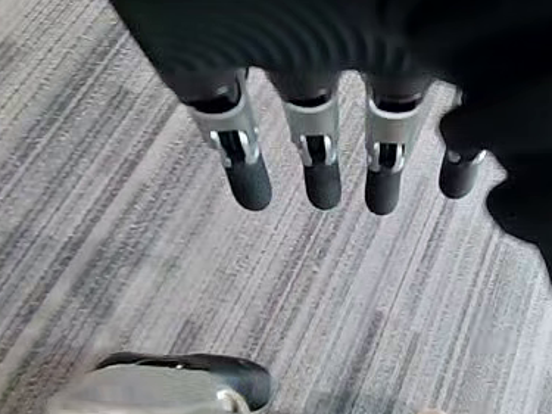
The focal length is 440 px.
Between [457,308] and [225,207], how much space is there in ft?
1.198

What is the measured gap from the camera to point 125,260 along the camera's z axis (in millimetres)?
550

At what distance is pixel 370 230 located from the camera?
0.622 meters

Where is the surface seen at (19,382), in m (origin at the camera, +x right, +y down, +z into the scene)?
(-0.254, 0.180, 0.497)

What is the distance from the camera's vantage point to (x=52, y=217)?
540mm

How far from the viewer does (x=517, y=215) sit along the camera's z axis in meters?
0.063

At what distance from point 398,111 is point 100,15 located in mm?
554

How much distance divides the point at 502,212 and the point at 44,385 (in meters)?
0.547

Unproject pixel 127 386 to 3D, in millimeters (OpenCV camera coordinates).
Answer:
(-83, 103, 268)

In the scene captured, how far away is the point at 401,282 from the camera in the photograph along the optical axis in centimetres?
61.6

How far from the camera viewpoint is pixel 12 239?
20.64 inches

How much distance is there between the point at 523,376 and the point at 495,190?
704mm

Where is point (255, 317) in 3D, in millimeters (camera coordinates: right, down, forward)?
(-25, 140, 567)

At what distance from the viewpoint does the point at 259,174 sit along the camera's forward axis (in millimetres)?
161

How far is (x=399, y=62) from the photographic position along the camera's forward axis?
0.081 metres

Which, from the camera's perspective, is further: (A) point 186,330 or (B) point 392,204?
(A) point 186,330

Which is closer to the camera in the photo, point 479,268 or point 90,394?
point 90,394

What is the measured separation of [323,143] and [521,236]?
0.343 ft

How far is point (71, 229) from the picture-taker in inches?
21.38

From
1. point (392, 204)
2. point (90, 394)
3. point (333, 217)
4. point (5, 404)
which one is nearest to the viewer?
point (392, 204)

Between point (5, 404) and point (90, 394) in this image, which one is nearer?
point (90, 394)

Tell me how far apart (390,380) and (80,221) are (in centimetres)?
43.1

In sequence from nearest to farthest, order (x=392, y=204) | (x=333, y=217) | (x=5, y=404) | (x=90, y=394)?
(x=392, y=204)
(x=90, y=394)
(x=5, y=404)
(x=333, y=217)
